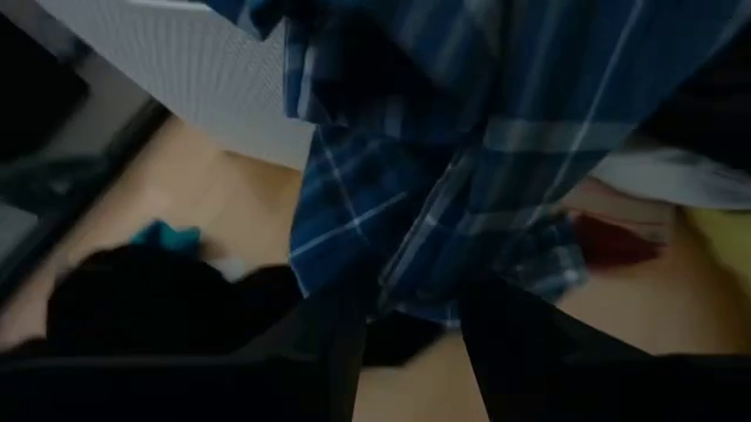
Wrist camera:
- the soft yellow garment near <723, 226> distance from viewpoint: 206 mm.
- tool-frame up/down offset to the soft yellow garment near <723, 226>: Down 21 mm.
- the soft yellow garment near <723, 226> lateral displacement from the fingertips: Right 178 mm.
